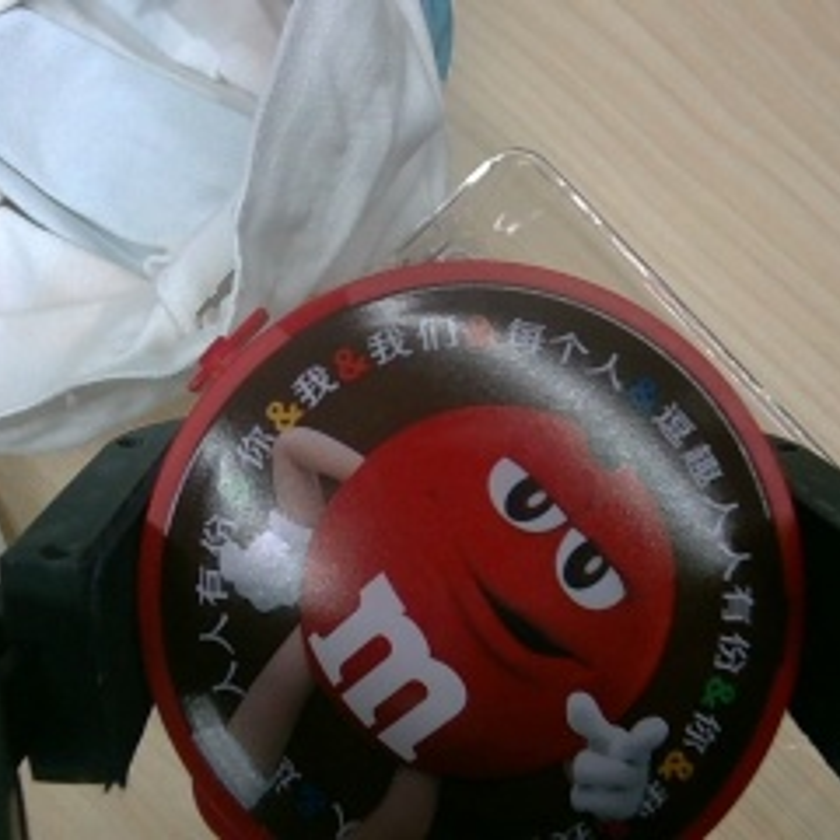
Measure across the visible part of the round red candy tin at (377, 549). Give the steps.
Physical span: about 6.0 cm
Edges: (145, 549), (796, 549)
Span in the image = 796 - 145 = 651 px
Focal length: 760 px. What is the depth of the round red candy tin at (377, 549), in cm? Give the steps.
Distance = focal length * physical span / span in the image = 760 * 6.0 / 651 = 7.0 cm
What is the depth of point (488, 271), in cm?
6.9
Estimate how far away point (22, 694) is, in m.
0.065
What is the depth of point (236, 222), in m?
0.145
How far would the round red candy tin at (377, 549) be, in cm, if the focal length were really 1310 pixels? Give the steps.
Distance = focal length * physical span / span in the image = 1310 * 6.0 / 651 = 12.1 cm
